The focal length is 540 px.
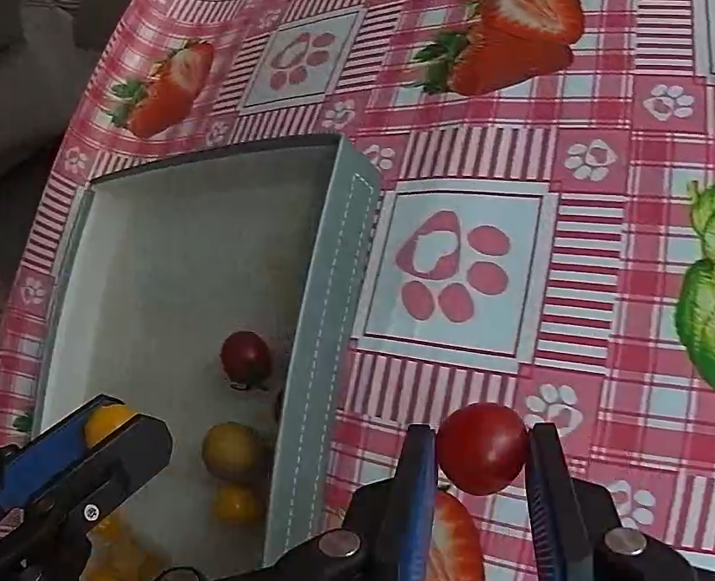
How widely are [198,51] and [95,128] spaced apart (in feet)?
0.309

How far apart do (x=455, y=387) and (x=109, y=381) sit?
220 millimetres

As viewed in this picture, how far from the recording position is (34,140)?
1607mm

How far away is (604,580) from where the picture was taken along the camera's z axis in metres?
0.064

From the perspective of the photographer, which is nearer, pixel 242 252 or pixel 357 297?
pixel 357 297

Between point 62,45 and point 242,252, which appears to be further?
point 62,45

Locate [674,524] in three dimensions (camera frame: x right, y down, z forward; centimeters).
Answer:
(9.3, 7.3, 13.0)

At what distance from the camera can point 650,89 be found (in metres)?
0.175

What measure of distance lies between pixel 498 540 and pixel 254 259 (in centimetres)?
16.5

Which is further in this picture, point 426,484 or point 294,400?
point 294,400

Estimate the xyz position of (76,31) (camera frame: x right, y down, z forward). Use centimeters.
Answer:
(-65.6, -56.0, 97.1)

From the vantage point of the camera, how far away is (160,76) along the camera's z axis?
0.365 metres

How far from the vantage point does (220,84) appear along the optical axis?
0.335m

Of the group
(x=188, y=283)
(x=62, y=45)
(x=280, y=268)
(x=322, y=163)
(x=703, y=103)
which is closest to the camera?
(x=703, y=103)

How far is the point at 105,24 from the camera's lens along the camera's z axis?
92.6 centimetres

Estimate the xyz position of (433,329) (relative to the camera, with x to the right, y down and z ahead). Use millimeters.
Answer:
(28, 15, 195)

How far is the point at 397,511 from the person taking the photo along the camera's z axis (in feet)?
0.279

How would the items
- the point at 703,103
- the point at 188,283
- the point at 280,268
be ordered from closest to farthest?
the point at 703,103
the point at 280,268
the point at 188,283

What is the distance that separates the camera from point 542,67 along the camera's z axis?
0.669 ft

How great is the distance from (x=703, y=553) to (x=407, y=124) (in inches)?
8.22

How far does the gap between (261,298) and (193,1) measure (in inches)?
11.33

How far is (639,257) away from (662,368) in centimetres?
4.0

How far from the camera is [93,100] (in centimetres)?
33.5
